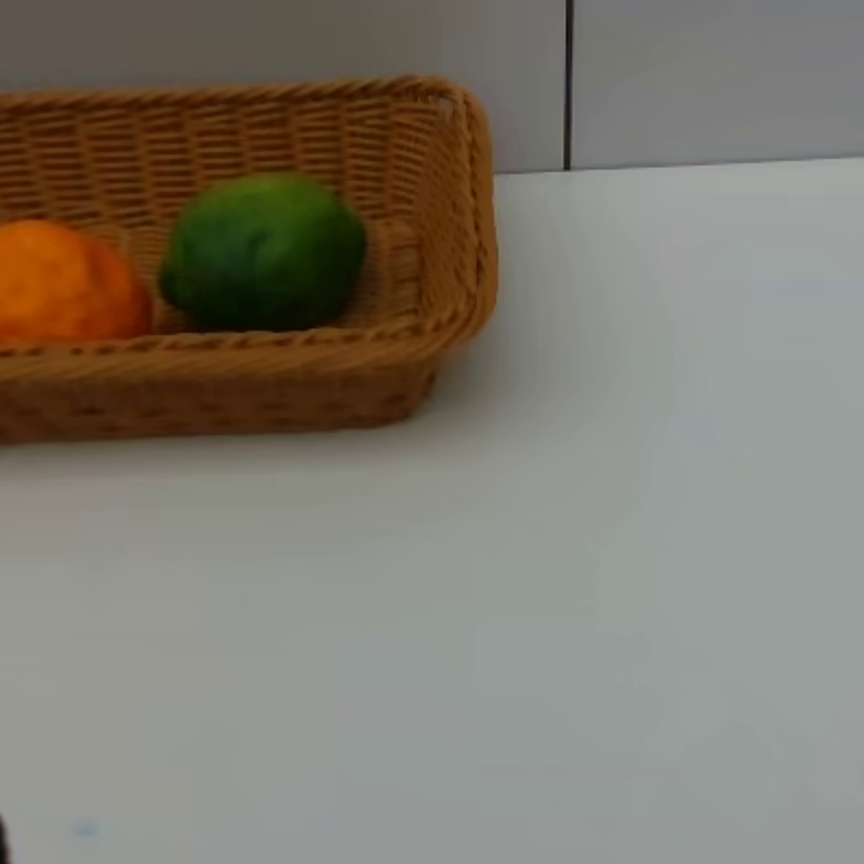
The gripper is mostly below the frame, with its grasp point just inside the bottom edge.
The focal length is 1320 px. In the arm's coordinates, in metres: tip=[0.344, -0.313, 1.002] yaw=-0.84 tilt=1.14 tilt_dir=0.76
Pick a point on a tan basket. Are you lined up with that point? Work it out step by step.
Tan basket: pixel (107, 401)
Spot straight below the gripper: below the picture
Offset right in the picture ≈ -0.146 m
Offset up in the picture ≈ 0.333 m
Picture right, in the arm's axes = (cos(yaw), sin(yaw)) = (cos(-0.84), sin(-0.84)) = (0.667, -0.745)
Picture up, in the arm's axes = (-sin(yaw), cos(yaw)) = (0.745, 0.667)
Move = offset right * picture right + offset up * picture up = -0.146 * (0.667, -0.745) + 0.333 * (0.745, 0.667) = (0.151, 0.331) m
Target = tip + move = (0.344, -0.313) + (0.151, 0.331) = (0.495, 0.018) m
Length of the move = sqrt(0.151^2 + 0.331^2) = 0.364 m
Lined up (within 0.02 m)? 0.364 >= 0.02, so no
